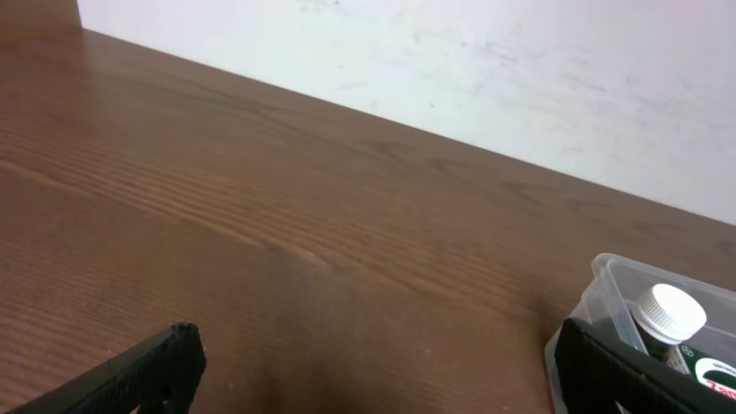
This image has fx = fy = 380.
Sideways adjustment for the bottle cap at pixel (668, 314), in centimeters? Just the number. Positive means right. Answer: 17
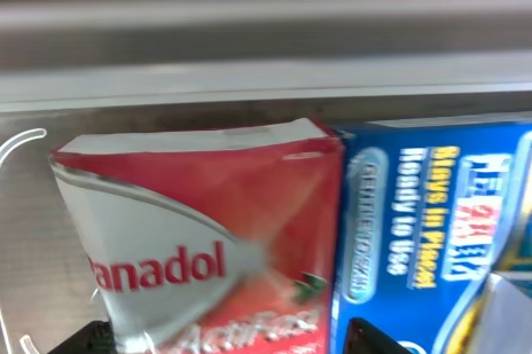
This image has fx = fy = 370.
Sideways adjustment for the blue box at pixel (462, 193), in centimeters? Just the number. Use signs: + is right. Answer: 7
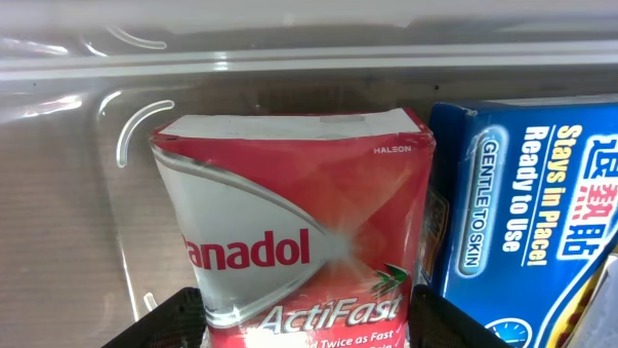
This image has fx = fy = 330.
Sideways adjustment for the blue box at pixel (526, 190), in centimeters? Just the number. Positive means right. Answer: 6
